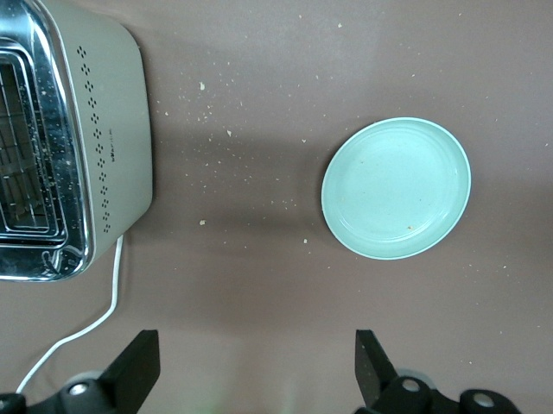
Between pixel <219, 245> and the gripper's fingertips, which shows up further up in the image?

pixel <219, 245>

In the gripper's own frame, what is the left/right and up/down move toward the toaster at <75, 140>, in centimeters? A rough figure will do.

15 cm to the left, 11 cm up

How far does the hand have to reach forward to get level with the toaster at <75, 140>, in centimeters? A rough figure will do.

approximately 11 cm

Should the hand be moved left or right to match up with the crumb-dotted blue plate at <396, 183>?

right

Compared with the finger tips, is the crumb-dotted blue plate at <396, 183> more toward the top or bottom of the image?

top

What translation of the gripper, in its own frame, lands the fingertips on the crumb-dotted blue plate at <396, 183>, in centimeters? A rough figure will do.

17 cm to the right, 7 cm up, 31 cm forward

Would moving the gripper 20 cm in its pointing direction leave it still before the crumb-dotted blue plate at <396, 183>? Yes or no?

yes

